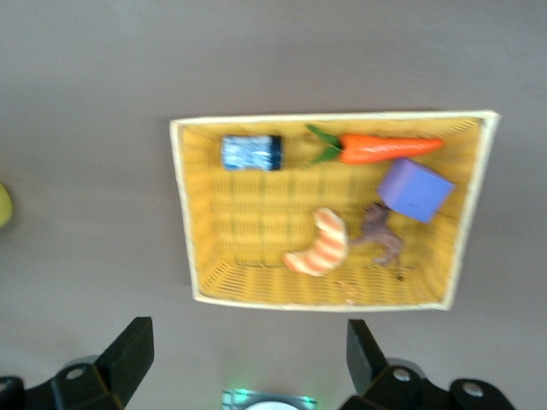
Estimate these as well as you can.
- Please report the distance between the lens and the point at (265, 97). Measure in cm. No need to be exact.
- 45 cm
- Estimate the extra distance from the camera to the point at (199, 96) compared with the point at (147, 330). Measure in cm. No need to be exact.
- 31 cm
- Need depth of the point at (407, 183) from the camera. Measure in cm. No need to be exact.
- 42 cm
